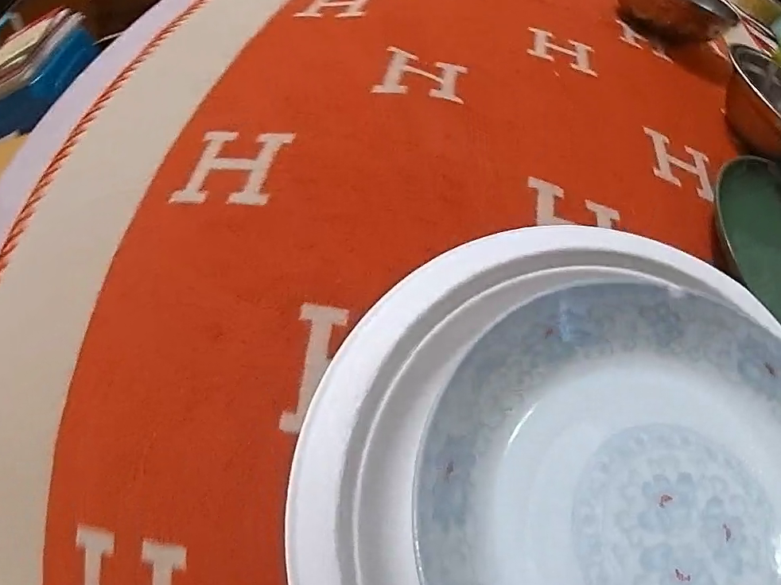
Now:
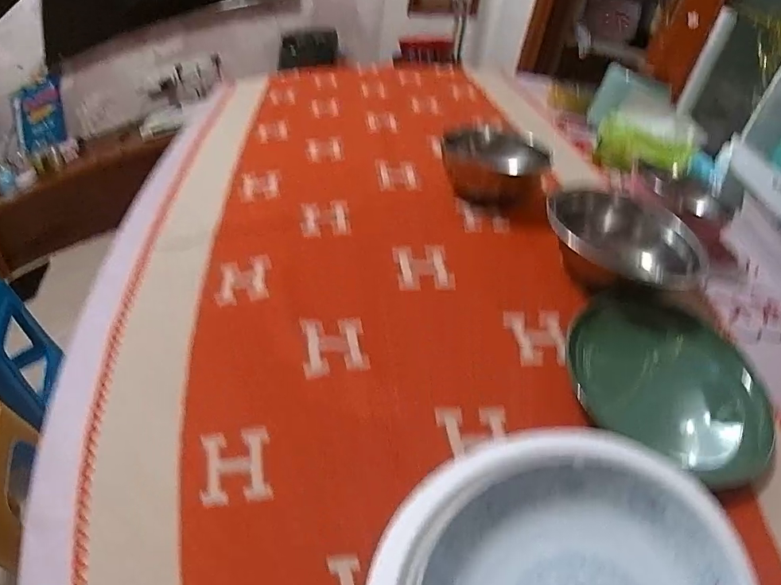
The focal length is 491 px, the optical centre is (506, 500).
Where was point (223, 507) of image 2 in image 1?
[194, 209]
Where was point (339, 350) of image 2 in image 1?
[427, 84]
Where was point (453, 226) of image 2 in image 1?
[609, 32]
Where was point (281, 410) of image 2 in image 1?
[323, 121]
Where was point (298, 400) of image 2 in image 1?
[350, 115]
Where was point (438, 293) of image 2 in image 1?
[573, 76]
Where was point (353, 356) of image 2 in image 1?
[443, 94]
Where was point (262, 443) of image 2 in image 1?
[281, 148]
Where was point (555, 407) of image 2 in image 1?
[684, 232]
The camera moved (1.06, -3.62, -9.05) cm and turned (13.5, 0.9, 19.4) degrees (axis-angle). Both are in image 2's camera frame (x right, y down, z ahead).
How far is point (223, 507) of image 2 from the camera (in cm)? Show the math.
Same point in image 1: (194, 209)
Lens distortion: too large to triangulate
Estimated depth ≈ 24.2 cm
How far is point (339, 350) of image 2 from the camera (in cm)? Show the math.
Same point in image 1: (427, 84)
Lens distortion: too large to triangulate
Estimated depth ≈ 30.5 cm
